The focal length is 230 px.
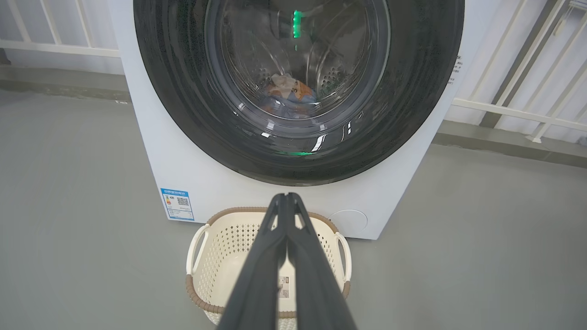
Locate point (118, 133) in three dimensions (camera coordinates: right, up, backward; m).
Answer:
(-0.703, 0.124, -0.869)

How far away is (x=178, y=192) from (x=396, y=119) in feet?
1.62

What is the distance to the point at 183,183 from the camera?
509mm

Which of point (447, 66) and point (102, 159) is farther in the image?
point (102, 159)

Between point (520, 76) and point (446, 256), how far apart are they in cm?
102.8

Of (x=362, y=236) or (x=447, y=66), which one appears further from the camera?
(x=362, y=236)

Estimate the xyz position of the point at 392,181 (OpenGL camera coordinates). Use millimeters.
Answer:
(215, -36, -489)

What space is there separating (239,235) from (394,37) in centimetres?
49.3

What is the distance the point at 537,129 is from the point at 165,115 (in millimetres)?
1610

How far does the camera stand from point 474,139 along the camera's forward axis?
3.571 ft

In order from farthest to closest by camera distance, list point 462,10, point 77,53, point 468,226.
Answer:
point 77,53 > point 468,226 > point 462,10

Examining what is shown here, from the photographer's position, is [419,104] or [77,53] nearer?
[419,104]

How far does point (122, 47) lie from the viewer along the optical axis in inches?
13.33

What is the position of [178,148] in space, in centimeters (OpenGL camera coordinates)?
(-23.6, 3.4, -45.0)

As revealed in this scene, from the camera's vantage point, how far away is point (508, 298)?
1.733 ft

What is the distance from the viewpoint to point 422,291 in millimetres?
525

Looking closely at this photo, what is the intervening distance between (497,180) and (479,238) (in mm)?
469

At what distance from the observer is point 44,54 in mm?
1002

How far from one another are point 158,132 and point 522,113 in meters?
1.54

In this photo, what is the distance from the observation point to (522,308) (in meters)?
0.51

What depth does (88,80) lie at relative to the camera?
101.9cm

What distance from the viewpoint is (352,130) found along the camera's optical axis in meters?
0.40

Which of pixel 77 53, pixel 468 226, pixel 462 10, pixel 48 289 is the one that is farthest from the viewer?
pixel 77 53
